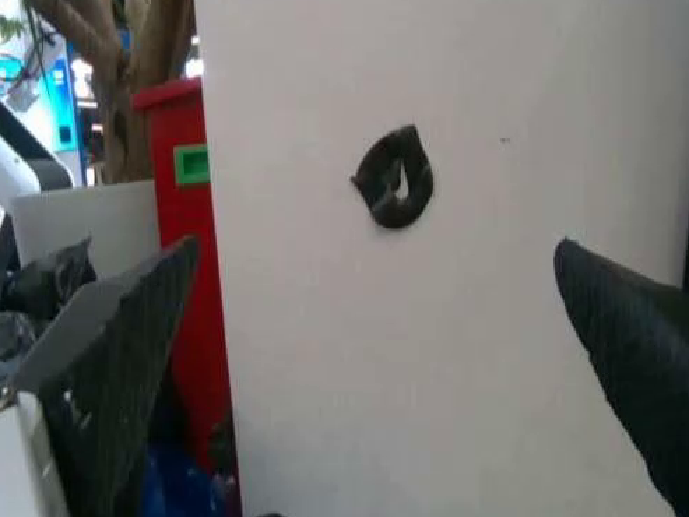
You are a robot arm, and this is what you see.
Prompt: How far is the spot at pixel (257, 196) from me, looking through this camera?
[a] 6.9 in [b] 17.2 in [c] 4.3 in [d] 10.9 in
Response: [b] 17.2 in

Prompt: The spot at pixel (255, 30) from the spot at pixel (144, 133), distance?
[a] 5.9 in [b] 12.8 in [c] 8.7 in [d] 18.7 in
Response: [d] 18.7 in

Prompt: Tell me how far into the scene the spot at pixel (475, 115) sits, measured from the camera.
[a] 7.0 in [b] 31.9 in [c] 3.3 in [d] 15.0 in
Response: [d] 15.0 in

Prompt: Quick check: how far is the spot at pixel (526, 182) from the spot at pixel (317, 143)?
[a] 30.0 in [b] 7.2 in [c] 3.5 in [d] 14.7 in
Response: [b] 7.2 in

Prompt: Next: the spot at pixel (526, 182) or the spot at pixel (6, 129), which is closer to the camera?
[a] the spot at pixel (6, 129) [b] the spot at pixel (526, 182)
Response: [b] the spot at pixel (526, 182)

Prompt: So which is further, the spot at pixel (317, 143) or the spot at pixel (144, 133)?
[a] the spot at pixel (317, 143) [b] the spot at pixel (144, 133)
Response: [b] the spot at pixel (144, 133)

